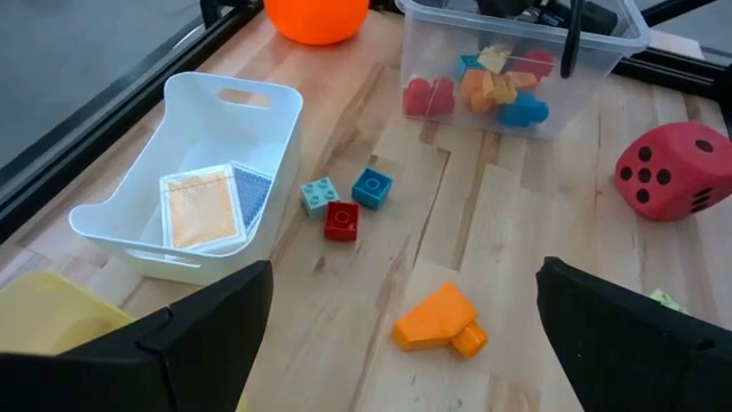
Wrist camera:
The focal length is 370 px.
Input: If I pad the canvas so the red die @ (x=675, y=165) ends up centred, which side needs no padding, right or left?
Output: left
Input: Suppose the blue small brick @ (x=372, y=187) and the red die @ (x=675, y=165) switched positions. On which side of the red die @ (x=675, y=165) would the blue small brick @ (x=372, y=187) then be, left or right?
Output: right
